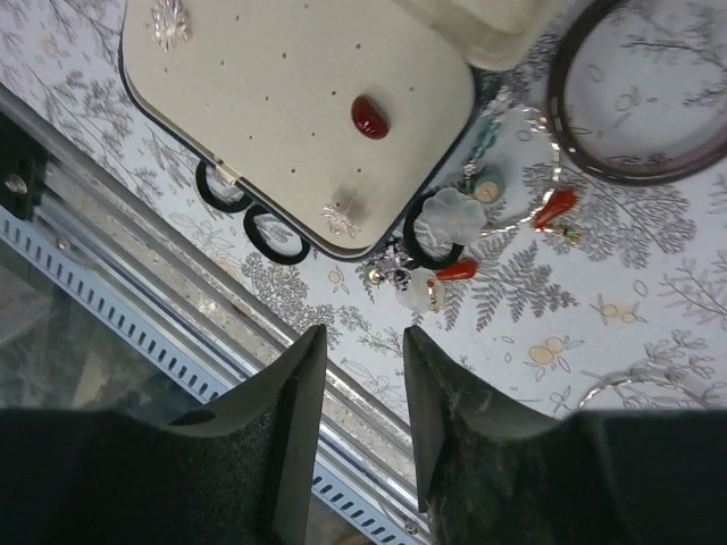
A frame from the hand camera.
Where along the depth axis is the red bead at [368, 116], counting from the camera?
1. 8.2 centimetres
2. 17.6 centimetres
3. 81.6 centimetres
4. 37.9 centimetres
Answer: 2. 17.6 centimetres
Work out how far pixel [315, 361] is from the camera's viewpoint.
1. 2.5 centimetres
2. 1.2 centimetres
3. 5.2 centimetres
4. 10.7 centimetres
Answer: 4. 10.7 centimetres
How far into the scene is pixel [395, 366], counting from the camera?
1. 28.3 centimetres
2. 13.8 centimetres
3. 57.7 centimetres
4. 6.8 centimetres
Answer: 1. 28.3 centimetres
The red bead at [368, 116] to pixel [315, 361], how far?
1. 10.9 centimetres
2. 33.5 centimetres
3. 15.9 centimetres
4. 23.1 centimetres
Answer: 1. 10.9 centimetres
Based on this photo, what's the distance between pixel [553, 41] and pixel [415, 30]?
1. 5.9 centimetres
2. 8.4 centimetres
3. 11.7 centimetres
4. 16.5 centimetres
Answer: 1. 5.9 centimetres
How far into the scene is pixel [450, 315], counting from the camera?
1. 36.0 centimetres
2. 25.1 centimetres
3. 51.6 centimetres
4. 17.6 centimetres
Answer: 2. 25.1 centimetres
